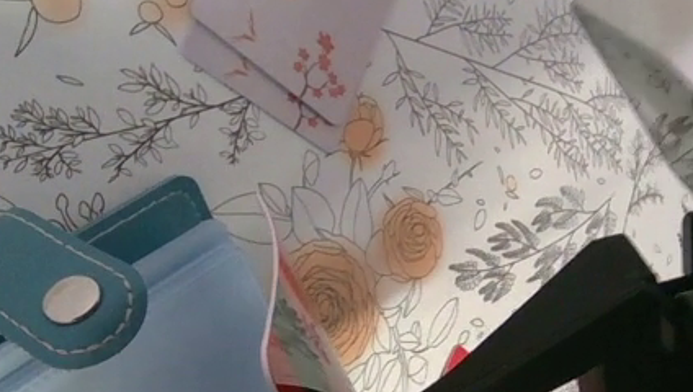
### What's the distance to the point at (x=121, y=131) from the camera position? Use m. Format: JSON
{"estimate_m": 0.17}

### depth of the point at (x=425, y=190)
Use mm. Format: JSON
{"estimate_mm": 235}

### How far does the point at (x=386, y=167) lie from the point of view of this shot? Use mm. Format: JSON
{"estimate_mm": 225}

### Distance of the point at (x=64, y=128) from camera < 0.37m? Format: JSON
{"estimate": true}

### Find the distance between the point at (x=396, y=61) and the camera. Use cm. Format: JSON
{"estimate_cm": 23}

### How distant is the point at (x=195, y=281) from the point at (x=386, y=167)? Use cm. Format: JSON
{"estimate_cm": 8}

